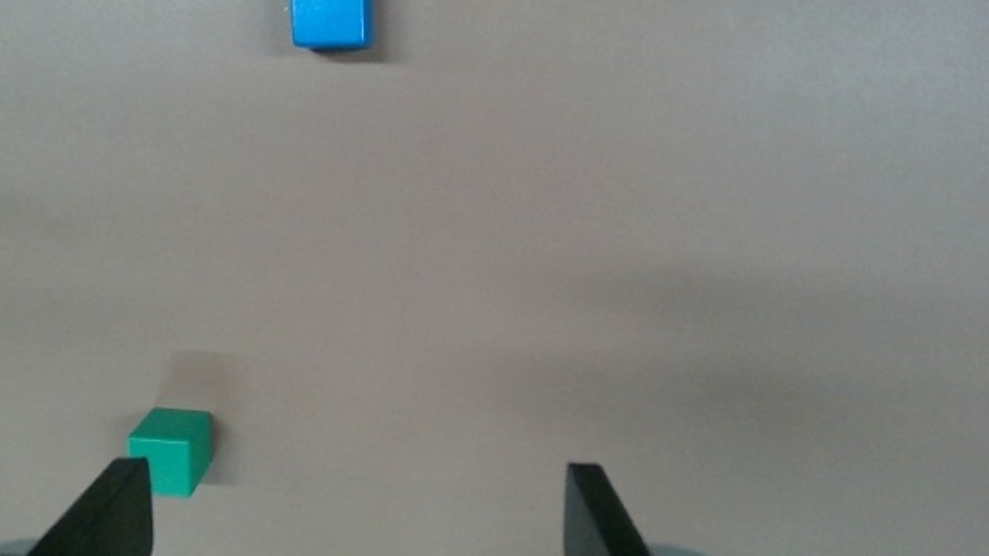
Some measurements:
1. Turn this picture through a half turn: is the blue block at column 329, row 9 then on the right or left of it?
Right
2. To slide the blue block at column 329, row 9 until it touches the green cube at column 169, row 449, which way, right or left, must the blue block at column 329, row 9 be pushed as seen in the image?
Left
